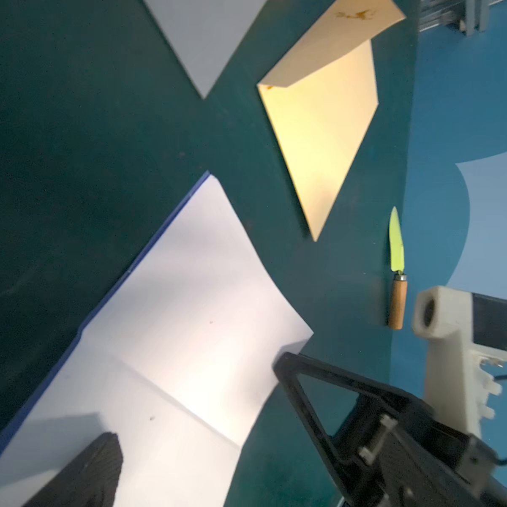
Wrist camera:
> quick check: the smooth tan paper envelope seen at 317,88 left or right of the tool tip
Right
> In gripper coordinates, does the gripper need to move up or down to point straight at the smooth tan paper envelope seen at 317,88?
Up
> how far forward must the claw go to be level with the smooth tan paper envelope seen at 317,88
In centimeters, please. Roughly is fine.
16 cm
